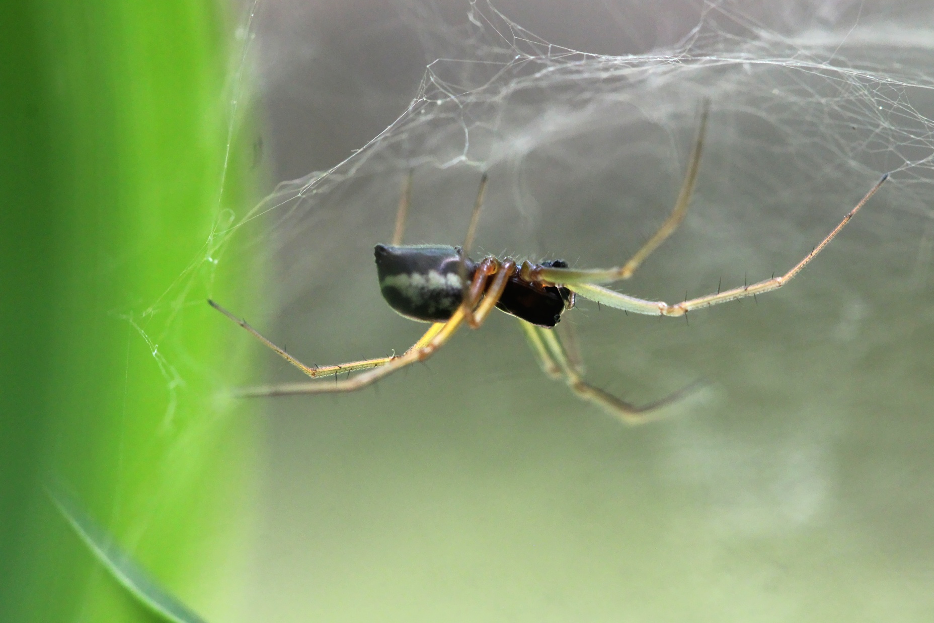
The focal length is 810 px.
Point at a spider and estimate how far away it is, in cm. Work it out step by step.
Pixel: (518, 294)
Opposite edges: (239, 325), (883, 181)
Size in pixels = √((883 - 239)² + (325 - 181)²) = 660 px
Physical size ≈ 1.9 cm
Distance from the camera = focal length · physical size / size in pixels = 810 · 1.9 / 660 = 2.3 cm
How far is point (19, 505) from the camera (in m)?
0.017
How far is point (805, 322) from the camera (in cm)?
3.4
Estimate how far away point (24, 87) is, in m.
0.017
